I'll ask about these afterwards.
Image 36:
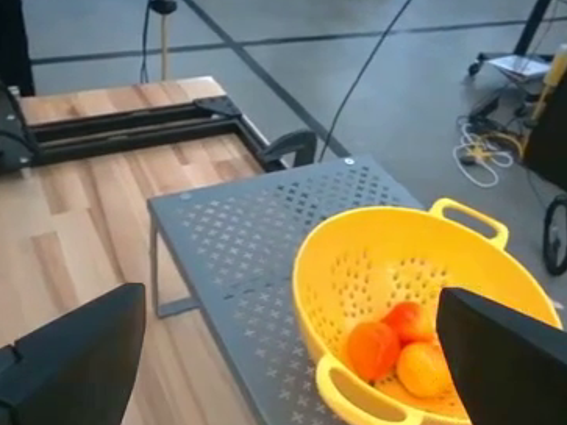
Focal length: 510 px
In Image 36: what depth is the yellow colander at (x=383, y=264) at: 0.36 meters.
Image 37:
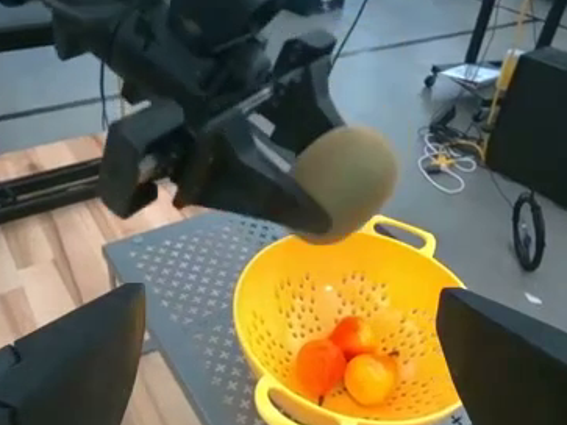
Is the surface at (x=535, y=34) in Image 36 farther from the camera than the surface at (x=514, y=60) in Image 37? Yes.
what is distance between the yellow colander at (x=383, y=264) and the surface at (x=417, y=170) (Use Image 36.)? 2.15 meters.
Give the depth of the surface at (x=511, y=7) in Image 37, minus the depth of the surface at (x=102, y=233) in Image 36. 3.55 meters.
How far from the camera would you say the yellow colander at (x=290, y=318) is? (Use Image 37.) 0.36 meters.
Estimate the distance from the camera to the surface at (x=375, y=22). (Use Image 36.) 3.89 meters.
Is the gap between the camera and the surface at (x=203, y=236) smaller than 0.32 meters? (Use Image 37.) No.
